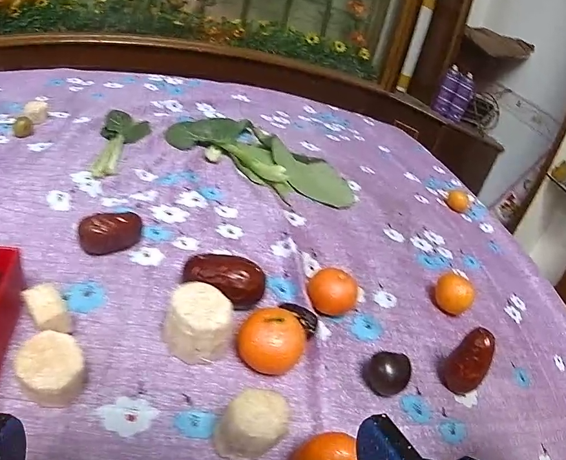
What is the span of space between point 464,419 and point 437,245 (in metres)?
0.22

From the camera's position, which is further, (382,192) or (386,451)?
(382,192)

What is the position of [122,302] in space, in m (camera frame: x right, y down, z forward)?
(-0.091, 0.040, 0.211)

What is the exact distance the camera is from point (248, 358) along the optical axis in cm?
19.3

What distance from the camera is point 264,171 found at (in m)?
0.38

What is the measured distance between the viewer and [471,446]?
0.20m

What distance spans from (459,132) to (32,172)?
61.68 inches

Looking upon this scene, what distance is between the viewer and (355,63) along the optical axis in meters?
1.43

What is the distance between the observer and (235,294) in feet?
0.74

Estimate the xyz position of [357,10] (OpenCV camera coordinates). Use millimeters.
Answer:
(329, -850, 1360)

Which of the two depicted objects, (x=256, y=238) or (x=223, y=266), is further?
(x=256, y=238)

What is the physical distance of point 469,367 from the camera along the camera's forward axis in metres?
0.22

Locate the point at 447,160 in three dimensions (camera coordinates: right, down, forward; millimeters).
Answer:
(695, -307, 1554)

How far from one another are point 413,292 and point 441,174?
38.0cm

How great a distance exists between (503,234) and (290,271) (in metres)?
0.40

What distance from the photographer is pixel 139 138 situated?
40.0cm

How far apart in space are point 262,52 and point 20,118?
43.29 inches

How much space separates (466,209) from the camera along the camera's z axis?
52.5cm

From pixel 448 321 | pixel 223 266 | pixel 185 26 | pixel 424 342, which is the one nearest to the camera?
pixel 223 266

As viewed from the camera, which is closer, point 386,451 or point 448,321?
point 386,451

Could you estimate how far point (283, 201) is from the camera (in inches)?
14.46

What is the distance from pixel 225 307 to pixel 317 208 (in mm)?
202

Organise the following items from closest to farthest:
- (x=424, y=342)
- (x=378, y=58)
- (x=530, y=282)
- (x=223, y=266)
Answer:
(x=223, y=266), (x=424, y=342), (x=530, y=282), (x=378, y=58)
